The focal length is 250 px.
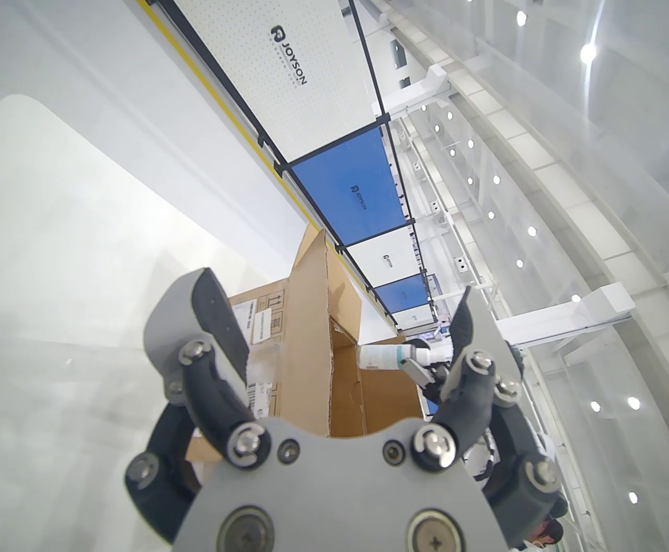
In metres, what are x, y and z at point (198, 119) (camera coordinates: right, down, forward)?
(-0.933, -1.013, 1.565)

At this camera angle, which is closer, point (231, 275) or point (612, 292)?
point (231, 275)

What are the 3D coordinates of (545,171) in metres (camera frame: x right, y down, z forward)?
(4.172, -2.143, 4.909)

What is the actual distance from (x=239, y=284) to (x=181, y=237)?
14.7 cm

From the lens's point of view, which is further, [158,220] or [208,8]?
[208,8]

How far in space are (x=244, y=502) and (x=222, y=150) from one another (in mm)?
2100

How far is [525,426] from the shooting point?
74 millimetres

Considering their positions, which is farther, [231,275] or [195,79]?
[195,79]

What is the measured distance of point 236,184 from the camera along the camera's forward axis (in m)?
1.786

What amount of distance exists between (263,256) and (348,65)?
5.184ft

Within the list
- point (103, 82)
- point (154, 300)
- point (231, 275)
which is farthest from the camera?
point (103, 82)

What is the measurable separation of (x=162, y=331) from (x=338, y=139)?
8.419ft

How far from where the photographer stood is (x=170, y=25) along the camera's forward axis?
4.914 feet

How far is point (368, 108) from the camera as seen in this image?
209.5 cm

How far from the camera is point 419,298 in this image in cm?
504.4

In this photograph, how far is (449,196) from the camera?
7.119 metres

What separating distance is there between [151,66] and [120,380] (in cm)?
183.4

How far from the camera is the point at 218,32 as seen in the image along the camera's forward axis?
158.1 centimetres

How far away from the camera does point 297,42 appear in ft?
5.512

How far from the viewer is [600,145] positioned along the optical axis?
3.842 meters

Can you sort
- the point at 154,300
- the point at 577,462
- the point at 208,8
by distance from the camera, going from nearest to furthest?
the point at 154,300, the point at 208,8, the point at 577,462

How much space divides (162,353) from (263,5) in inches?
91.40

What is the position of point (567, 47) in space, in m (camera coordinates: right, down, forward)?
(3.589, -3.643, 3.442)
